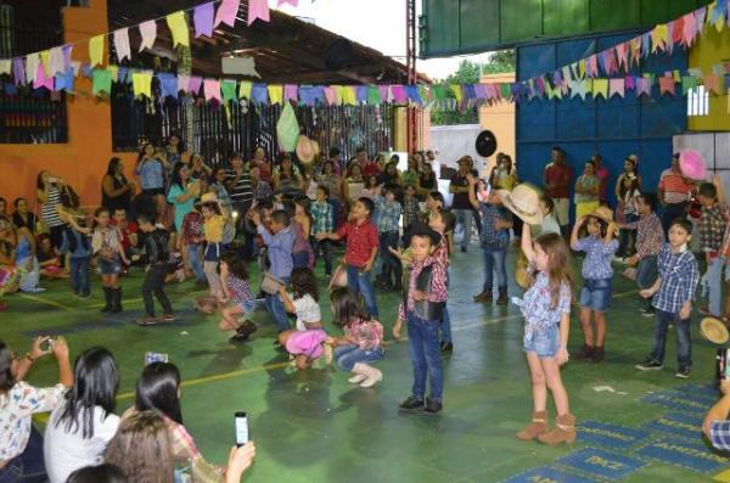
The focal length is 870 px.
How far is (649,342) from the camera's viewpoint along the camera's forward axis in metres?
9.68

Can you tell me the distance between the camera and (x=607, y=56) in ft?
52.5

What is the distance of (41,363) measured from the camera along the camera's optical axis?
9188mm

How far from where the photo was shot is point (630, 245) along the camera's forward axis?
16.7 m

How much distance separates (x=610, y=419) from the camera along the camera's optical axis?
702cm

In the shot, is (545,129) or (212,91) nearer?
(212,91)

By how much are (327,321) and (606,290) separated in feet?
12.7

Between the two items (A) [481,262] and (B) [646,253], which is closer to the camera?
(B) [646,253]

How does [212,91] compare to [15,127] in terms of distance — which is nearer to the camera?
[212,91]

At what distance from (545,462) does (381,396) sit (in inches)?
80.6

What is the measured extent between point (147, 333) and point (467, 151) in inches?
1020

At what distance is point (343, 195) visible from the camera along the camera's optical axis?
678 inches

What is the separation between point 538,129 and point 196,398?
14.8 meters

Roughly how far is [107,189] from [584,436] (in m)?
11.4

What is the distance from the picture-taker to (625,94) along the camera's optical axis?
18781 millimetres

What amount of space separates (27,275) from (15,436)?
9926mm

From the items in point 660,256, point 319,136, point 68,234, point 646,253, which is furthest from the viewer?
point 319,136

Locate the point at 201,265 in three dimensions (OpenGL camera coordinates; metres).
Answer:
(-2.65, -0.39, -14.16)

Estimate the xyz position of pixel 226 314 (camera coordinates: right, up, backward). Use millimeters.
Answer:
(-1549, -819, -9812)

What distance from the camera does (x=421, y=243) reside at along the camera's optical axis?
277 inches

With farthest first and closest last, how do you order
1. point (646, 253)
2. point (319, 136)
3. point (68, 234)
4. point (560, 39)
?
point (319, 136) → point (560, 39) → point (68, 234) → point (646, 253)

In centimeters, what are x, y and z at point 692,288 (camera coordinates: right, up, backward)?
(302, -44, -805)

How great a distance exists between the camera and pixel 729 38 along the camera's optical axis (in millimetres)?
16609
